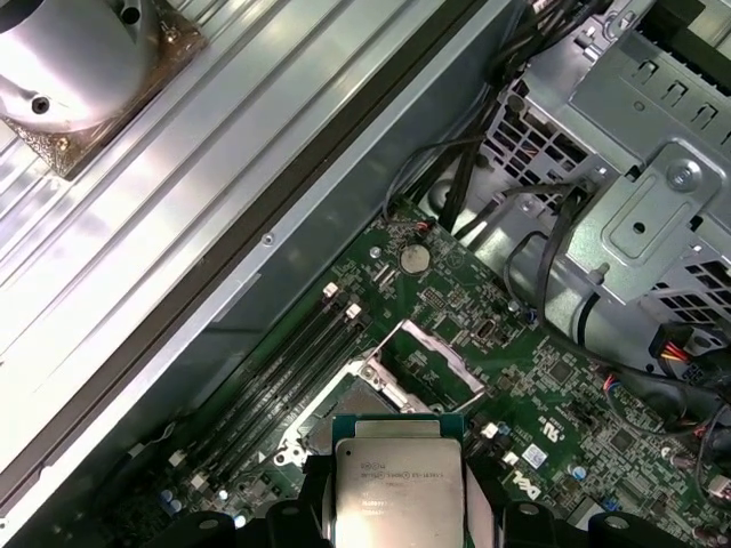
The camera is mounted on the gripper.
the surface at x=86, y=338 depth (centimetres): 34.1
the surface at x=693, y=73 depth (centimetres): 23.7
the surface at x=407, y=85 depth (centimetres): 17.1
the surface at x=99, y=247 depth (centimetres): 34.9
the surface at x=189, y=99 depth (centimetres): 35.9
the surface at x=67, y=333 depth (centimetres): 34.2
